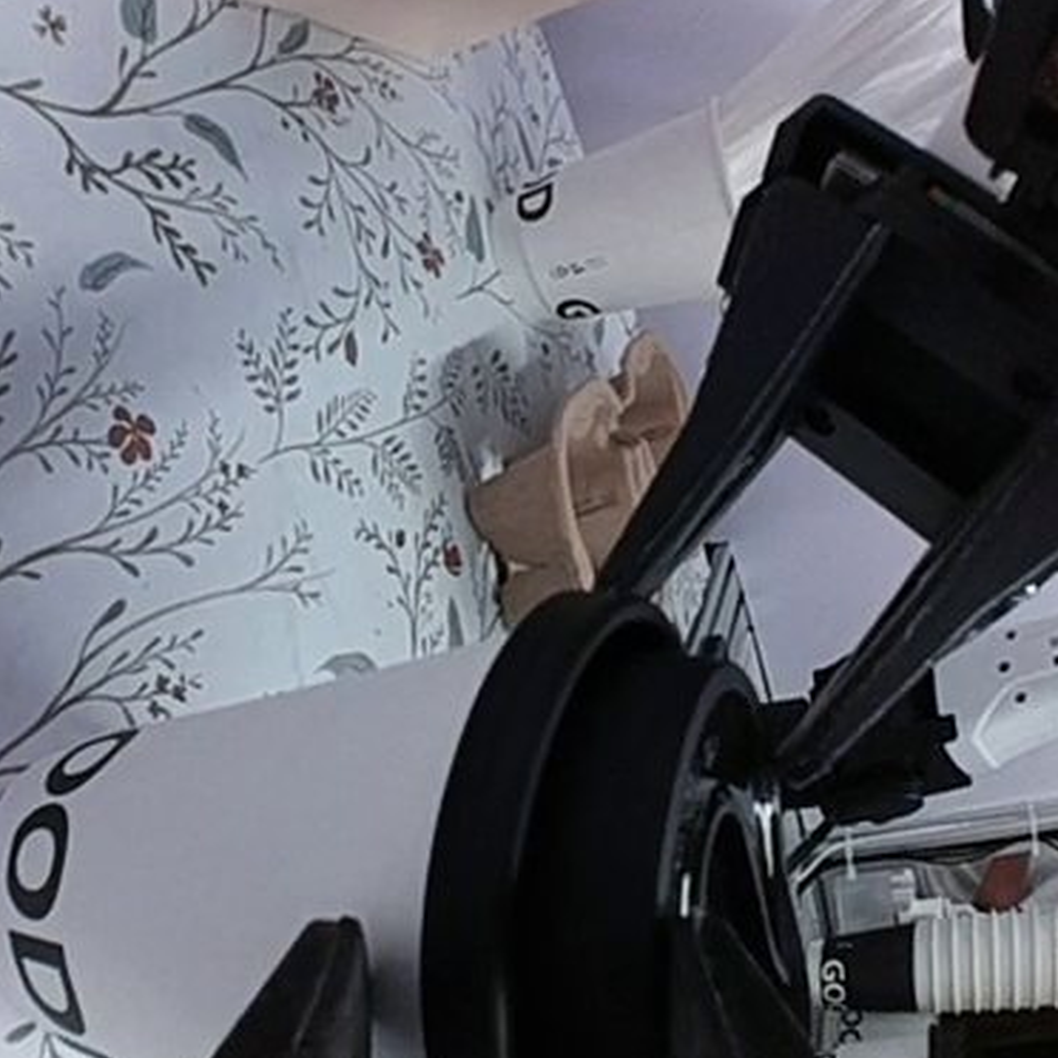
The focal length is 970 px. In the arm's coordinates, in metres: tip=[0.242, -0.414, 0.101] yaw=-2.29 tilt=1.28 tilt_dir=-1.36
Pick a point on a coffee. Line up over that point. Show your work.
Coffee: at (248, 857)
Spot straight below the gripper: (512, 963)
Error right in the image ≈ -0.006 m
Error up in the image ≈ 0.010 m
Image right, in the arm's axes = (cos(yaw), sin(yaw)) = (cos(-2.29), sin(-2.29)) = (-0.659, -0.752)
Image up, in the arm's axes = (-sin(yaw), cos(yaw)) = (0.752, -0.659)
Move = error right × image right + error up × image up = -0.006 × (-0.659, -0.752) + 0.010 × (0.752, -0.659) = (0.011, -0.002) m
New position = tip + move = (0.242, -0.414) + (0.011, -0.002) = (0.253, -0.416) m
Length of the move = √(0.011² + (-0.002)²) = 0.011 m
Lined up before moving (within 0.02 m)? 0.011 < 0.02, so yes
